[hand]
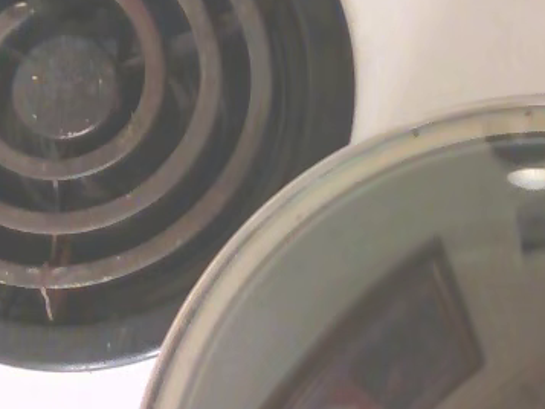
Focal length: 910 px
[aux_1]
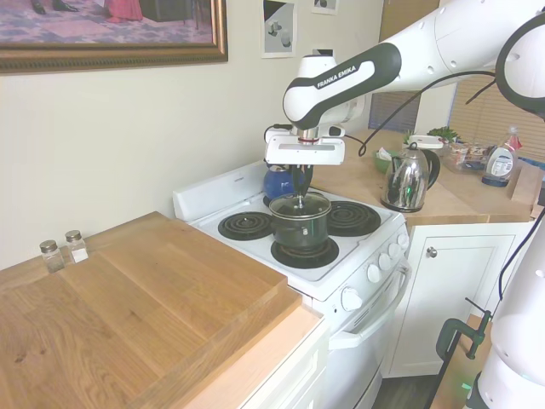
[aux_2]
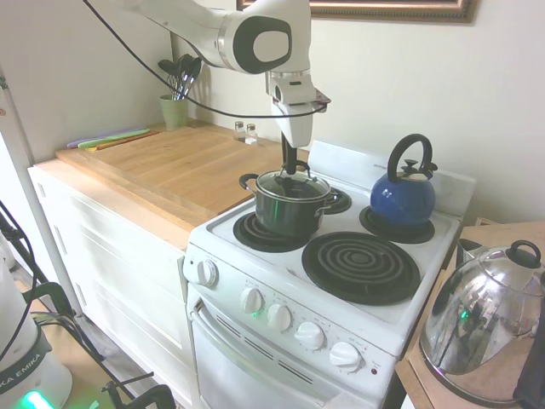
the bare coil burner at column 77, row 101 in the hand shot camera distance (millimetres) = 329
